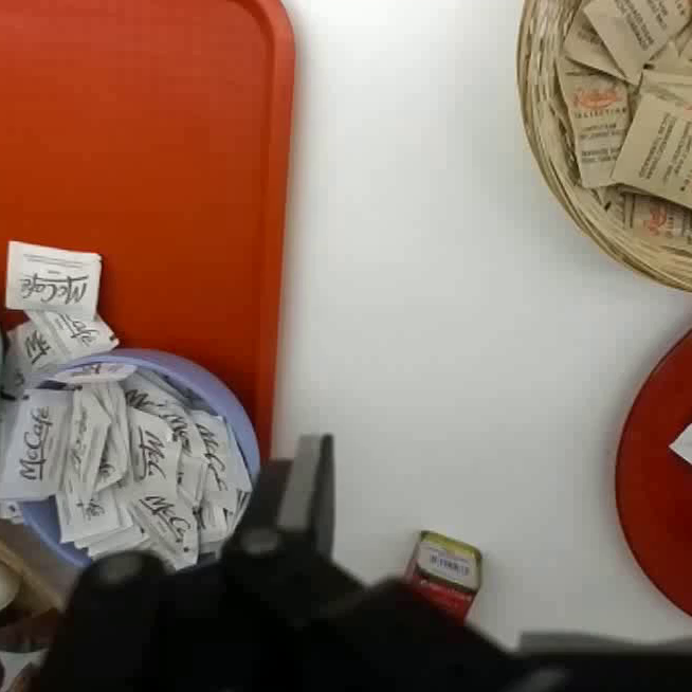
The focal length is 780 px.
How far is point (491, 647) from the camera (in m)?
0.089
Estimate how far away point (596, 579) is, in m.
0.523
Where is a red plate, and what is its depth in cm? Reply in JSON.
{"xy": [672, 509], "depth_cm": 48.6}
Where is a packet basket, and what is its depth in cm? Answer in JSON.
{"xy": [597, 226], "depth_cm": 38.1}
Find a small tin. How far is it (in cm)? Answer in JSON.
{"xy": [445, 567], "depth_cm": 50.6}
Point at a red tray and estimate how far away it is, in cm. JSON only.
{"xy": [69, 160], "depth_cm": 48.1}
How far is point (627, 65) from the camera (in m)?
0.378
